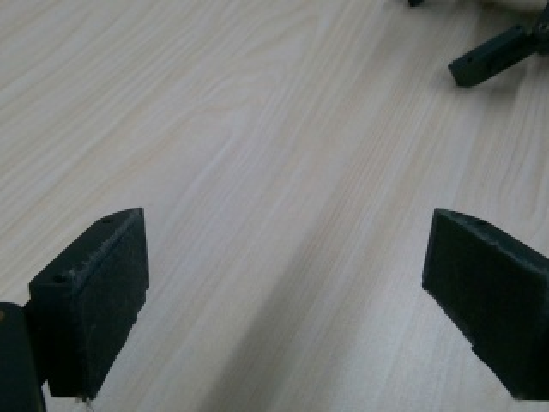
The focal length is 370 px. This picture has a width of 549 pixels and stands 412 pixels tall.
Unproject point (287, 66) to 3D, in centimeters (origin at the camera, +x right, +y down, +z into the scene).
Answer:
(0.8, -9.2, 24.5)

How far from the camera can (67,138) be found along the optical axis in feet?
0.66

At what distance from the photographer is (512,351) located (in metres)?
0.07

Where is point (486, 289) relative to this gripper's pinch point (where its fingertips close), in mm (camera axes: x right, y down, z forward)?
(40, 9, -37)

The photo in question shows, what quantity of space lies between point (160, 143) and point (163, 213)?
0.148 feet

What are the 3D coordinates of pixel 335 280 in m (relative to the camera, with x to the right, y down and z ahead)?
(0.028, 0.035, 0.175)

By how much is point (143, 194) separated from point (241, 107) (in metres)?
0.08

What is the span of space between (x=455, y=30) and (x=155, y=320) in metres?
0.28

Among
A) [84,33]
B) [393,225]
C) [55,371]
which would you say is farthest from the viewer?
[84,33]

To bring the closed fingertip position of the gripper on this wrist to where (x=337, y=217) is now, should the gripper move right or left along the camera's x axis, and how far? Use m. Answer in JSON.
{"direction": "right", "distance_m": 0.028}

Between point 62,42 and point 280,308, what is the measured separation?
0.737 feet

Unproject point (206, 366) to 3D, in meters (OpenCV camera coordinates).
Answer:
(-0.028, 0.066, 0.152)

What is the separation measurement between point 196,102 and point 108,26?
9.7 cm

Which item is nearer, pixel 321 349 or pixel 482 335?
pixel 482 335

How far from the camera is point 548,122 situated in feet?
0.78

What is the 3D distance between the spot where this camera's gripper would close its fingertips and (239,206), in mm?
79

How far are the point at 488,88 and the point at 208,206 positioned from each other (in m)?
0.20

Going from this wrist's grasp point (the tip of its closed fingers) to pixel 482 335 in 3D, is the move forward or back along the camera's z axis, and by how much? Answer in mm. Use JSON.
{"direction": "back", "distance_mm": 36}

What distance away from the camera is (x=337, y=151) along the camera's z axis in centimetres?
21.3

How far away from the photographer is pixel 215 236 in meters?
0.18

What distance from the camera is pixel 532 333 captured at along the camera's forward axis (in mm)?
67

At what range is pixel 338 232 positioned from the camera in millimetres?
188

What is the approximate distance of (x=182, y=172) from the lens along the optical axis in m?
0.20

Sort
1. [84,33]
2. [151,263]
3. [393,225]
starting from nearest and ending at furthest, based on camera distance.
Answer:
1. [151,263]
2. [393,225]
3. [84,33]

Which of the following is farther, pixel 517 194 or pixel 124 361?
pixel 517 194

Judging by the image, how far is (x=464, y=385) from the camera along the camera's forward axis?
15.8 cm

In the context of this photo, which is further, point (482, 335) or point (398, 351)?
point (398, 351)
